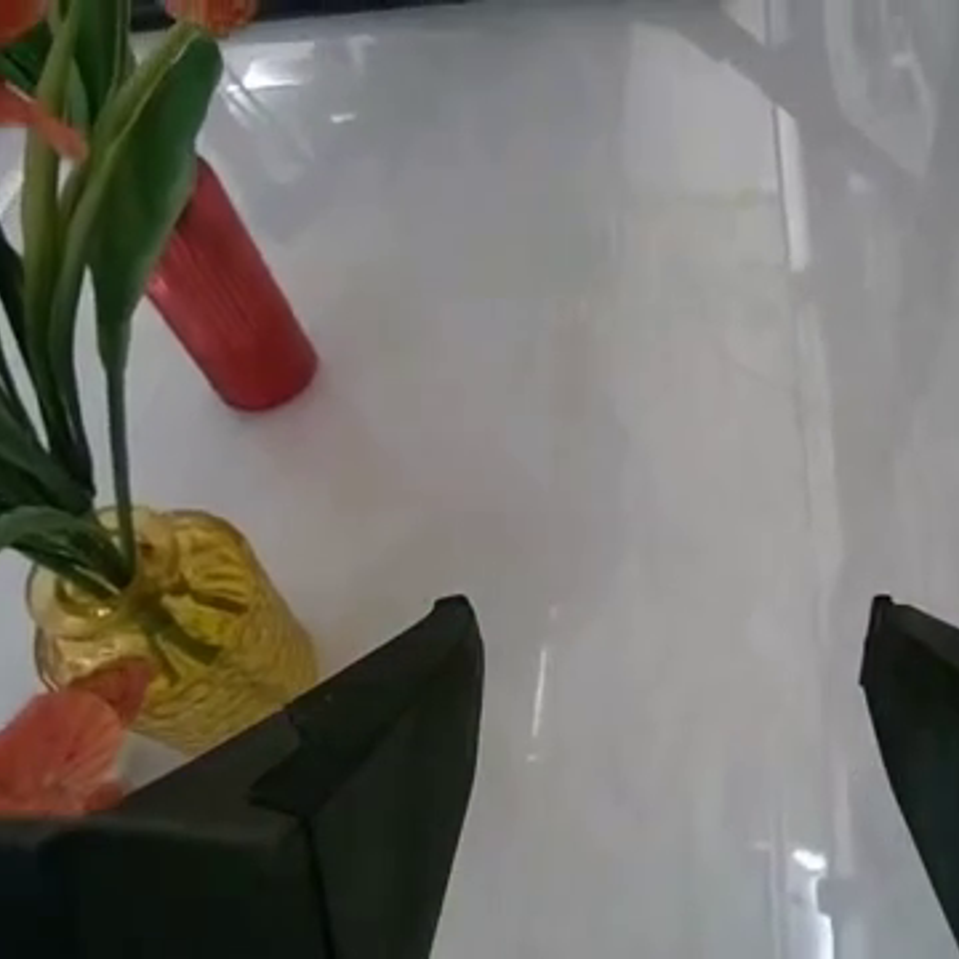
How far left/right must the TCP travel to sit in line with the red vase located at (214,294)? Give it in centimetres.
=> left: 19.1
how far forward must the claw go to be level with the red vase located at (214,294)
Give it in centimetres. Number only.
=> 31.1
